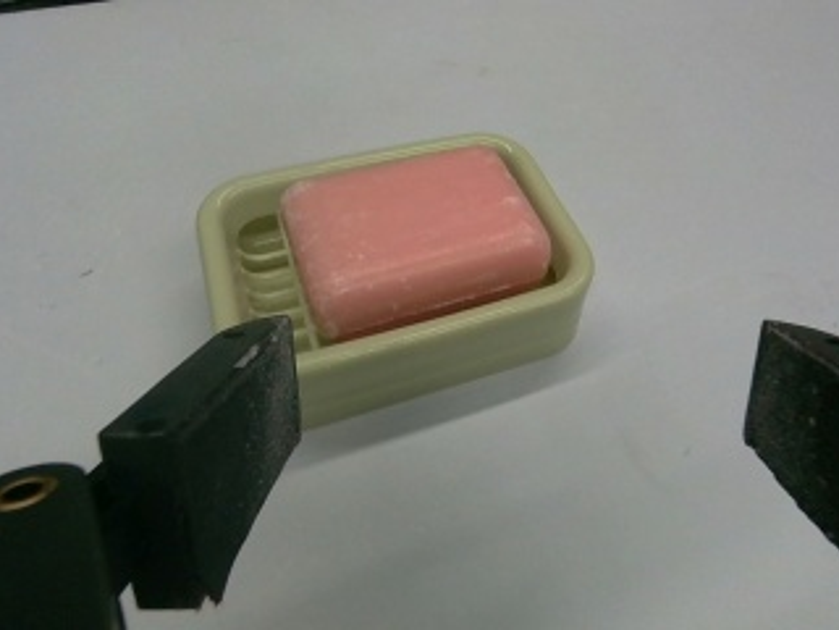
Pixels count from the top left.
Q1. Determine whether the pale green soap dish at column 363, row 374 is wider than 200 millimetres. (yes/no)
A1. No.

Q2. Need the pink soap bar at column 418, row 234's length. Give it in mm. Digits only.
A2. 74

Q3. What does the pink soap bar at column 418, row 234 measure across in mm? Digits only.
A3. 53

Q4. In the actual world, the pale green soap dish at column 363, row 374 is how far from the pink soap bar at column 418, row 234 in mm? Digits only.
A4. 45

